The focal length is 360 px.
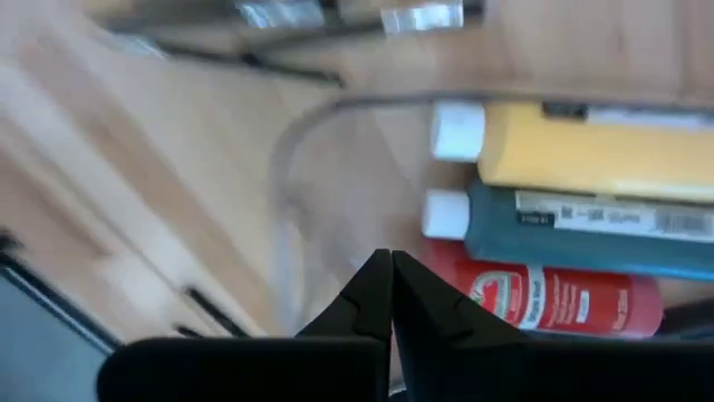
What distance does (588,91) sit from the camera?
0.198m

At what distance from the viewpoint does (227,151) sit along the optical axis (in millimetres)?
235

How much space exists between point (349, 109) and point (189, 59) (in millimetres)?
97

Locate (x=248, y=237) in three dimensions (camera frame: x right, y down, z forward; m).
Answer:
(-0.081, 0.026, 0.269)

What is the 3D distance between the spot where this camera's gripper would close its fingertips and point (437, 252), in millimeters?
115

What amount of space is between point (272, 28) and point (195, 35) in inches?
1.77

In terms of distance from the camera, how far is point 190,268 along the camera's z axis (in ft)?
0.951

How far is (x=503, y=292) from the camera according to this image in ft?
0.673

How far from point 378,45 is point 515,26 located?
0.071 m

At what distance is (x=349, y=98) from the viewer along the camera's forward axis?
21.1 centimetres

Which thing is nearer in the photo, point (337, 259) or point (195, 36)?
point (195, 36)

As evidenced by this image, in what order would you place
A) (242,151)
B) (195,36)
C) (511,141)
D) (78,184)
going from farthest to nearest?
1. (78,184)
2. (242,151)
3. (195,36)
4. (511,141)

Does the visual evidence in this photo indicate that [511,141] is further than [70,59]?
No

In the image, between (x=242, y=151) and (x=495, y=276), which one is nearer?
(x=495, y=276)

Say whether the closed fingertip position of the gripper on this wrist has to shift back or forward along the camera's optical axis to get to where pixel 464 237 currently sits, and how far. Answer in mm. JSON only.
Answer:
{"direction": "forward", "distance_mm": 95}

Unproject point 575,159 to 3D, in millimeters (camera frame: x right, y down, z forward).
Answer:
(101, -20, 167)

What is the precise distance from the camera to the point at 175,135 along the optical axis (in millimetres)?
233

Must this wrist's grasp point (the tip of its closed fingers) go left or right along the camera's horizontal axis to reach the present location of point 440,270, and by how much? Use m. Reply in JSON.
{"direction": "right", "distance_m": 0.038}

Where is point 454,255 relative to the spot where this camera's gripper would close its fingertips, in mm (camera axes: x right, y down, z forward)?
(47, 12, 103)

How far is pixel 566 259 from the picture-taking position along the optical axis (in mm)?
193

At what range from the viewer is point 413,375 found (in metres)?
0.080

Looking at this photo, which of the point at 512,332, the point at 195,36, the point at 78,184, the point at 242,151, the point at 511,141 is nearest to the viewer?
the point at 512,332

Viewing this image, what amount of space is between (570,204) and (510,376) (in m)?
0.172

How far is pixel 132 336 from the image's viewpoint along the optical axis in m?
0.341

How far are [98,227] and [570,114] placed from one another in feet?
1.056

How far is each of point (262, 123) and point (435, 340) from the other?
0.190 metres

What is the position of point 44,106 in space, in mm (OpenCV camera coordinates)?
(-201, -61, 231)
